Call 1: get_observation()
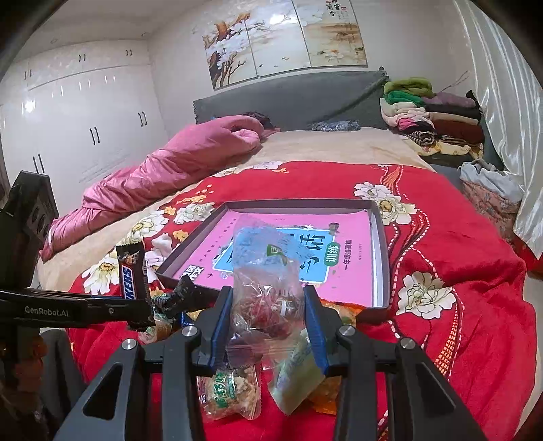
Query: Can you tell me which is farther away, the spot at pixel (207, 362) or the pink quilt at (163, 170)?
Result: the pink quilt at (163, 170)
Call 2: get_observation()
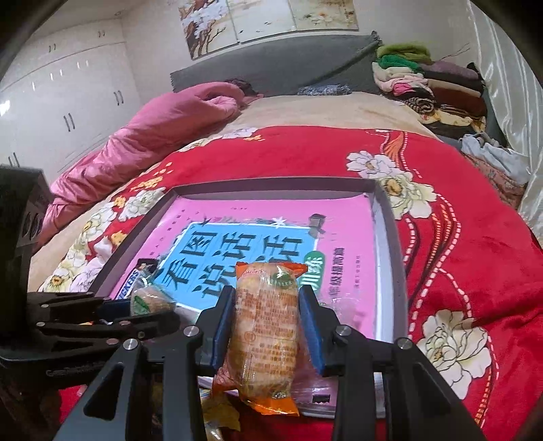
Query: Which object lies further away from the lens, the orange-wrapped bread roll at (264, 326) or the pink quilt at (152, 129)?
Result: the pink quilt
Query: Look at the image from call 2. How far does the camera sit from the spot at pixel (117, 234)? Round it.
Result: 26cm
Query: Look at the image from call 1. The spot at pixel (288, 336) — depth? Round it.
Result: 10cm
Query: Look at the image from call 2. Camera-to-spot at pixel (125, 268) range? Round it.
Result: 23cm
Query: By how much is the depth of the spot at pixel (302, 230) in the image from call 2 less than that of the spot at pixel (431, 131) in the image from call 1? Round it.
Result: 83cm
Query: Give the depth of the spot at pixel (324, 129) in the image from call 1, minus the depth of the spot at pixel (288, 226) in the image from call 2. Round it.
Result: 137cm
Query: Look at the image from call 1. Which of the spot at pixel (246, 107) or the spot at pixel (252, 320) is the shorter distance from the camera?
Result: the spot at pixel (252, 320)
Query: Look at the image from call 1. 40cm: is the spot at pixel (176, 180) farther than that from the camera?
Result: yes
